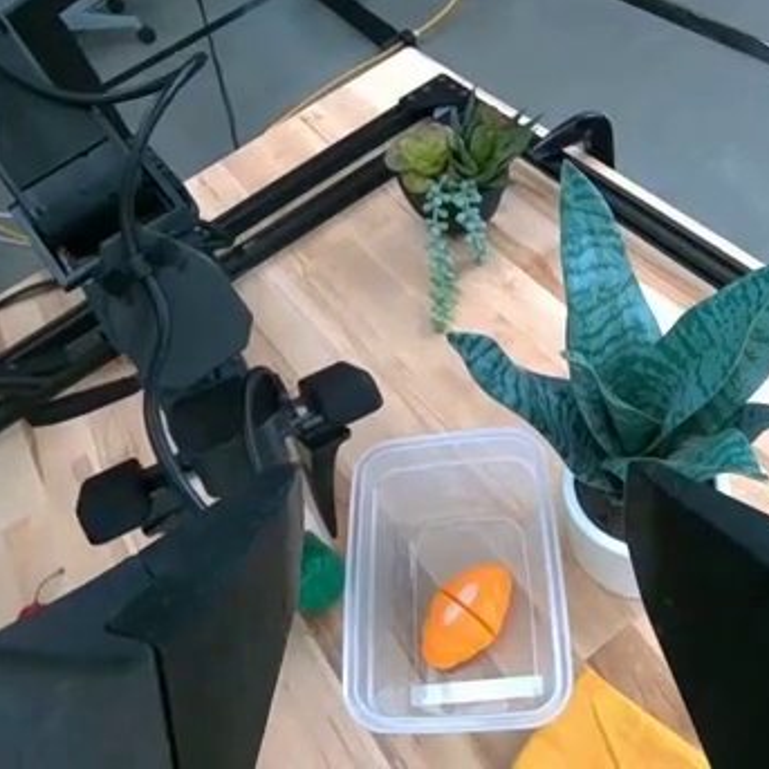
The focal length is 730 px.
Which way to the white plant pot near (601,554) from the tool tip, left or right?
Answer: Right
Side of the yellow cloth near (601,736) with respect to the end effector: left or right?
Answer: Right
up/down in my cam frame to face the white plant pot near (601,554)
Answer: Down
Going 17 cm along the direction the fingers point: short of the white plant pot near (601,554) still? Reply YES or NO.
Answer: YES
